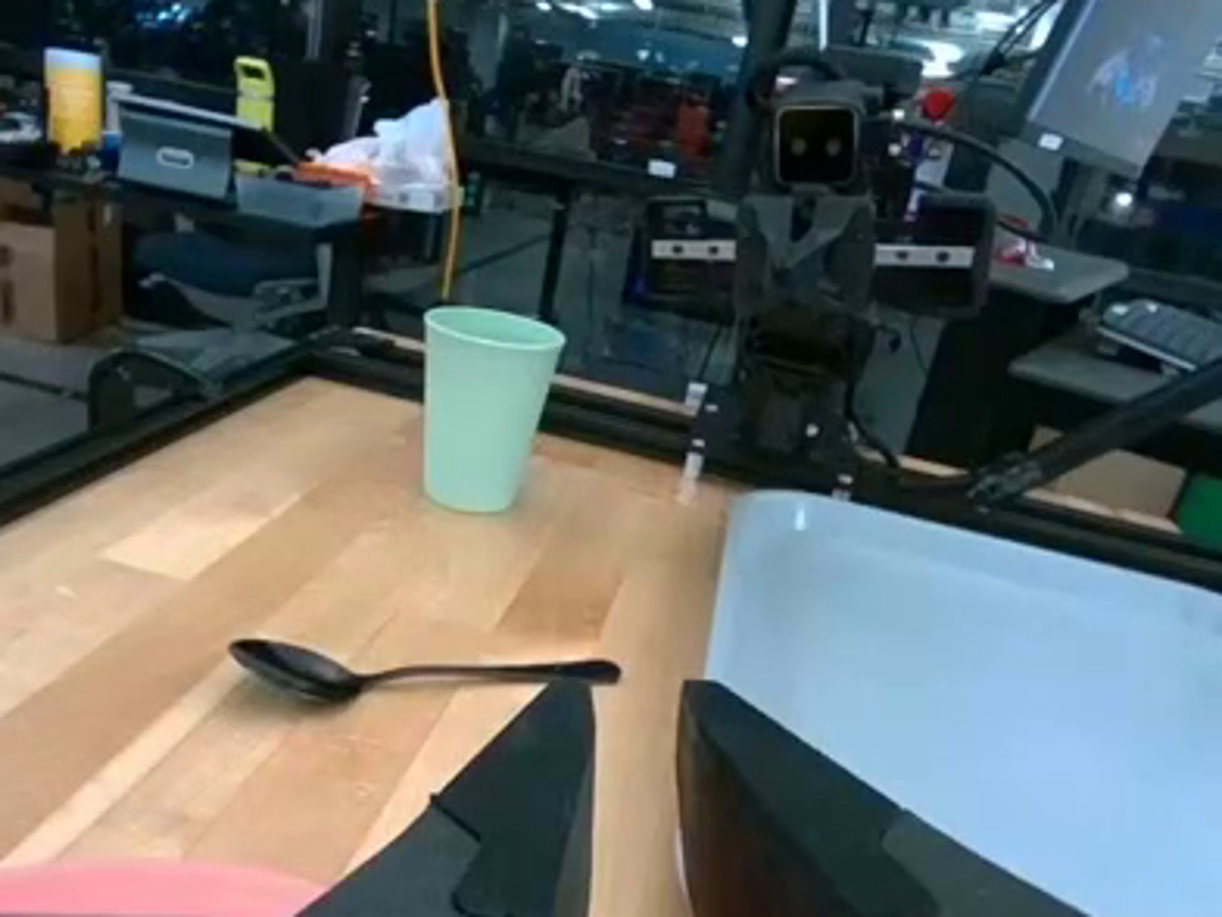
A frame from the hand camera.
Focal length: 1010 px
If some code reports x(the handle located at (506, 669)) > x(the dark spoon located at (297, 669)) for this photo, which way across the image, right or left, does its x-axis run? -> right
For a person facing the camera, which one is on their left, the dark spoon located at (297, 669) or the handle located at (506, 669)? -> the handle
